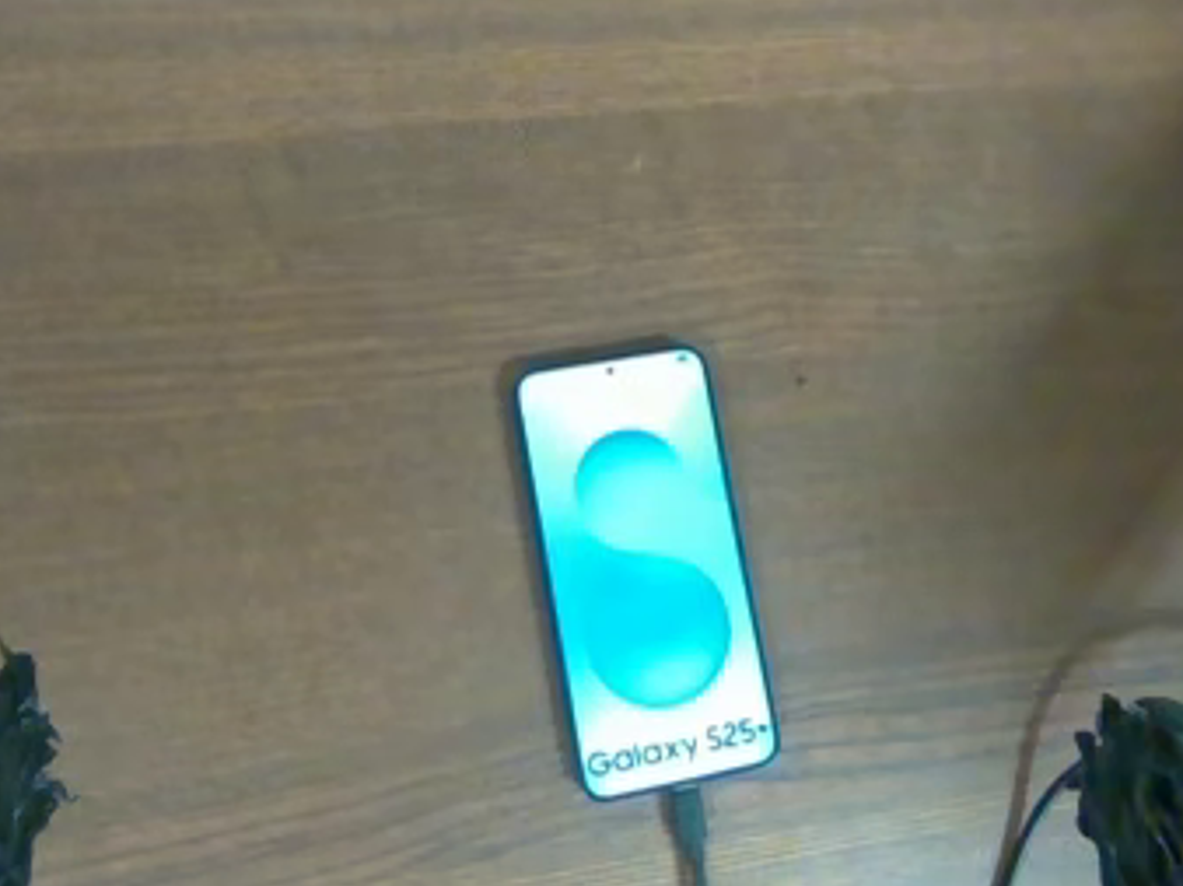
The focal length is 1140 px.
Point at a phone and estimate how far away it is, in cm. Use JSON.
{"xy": [659, 642], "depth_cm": 41.8}
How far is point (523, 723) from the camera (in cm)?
41.5
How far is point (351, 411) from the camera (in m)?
0.42
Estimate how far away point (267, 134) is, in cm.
43.9
